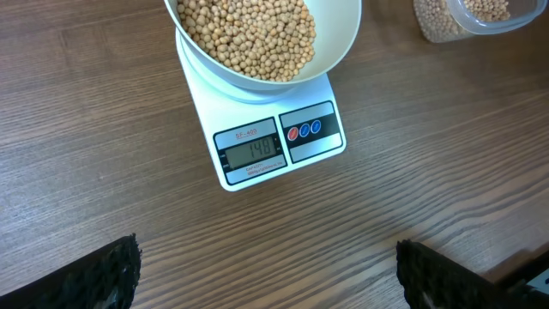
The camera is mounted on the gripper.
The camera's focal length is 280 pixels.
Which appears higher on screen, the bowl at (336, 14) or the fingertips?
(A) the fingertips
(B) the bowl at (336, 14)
B
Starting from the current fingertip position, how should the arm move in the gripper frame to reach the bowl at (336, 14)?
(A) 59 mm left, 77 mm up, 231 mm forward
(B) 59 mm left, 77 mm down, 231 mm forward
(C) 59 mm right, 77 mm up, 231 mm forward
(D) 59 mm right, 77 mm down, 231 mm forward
C
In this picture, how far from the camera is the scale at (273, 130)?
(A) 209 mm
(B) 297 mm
B
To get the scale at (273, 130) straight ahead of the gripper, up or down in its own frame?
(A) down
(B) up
A
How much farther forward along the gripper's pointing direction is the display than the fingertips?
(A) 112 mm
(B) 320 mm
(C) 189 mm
C
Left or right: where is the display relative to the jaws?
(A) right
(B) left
B
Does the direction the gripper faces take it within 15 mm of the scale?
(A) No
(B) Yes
A
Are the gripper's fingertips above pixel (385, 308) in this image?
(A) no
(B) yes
B
